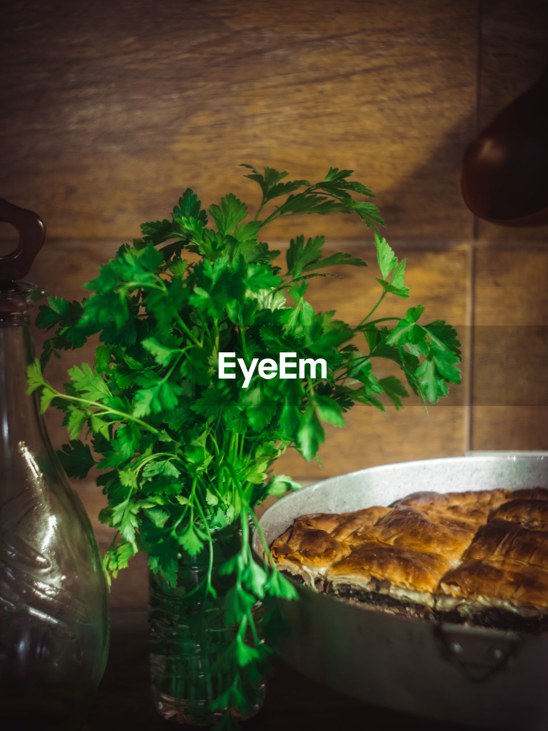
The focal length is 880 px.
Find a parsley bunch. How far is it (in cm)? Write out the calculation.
Position in the image: (206, 417)
Edges: (104, 563), (349, 172)
Size in pixels = √((349 − 104)² + (563 − 172)²) = 461 px
True size ≈ 27.0 cm
Depth = focal length × true size / size in pixels = 880 × 27.0 / 461 = 51.5 cm
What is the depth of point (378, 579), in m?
0.558
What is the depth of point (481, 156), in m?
0.752
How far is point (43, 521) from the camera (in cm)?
55.8
